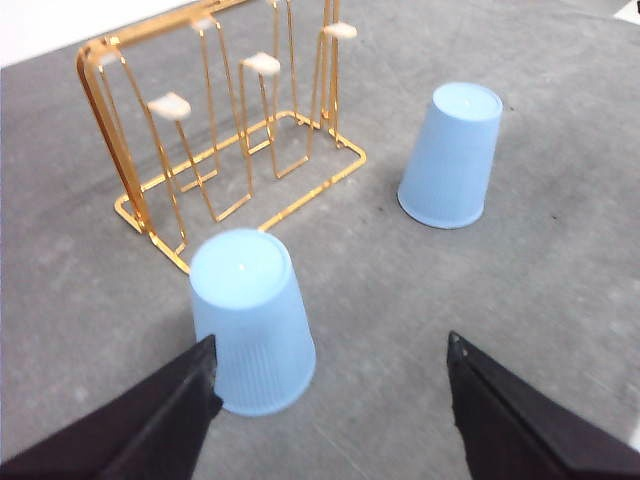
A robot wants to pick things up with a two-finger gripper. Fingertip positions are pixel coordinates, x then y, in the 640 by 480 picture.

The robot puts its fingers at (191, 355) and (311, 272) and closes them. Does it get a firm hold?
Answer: Yes

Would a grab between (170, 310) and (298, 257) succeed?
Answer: Yes

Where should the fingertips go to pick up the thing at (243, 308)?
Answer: [[177, 325], [315, 291]]

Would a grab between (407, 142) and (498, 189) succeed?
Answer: No

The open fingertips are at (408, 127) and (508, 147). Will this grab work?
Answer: Yes

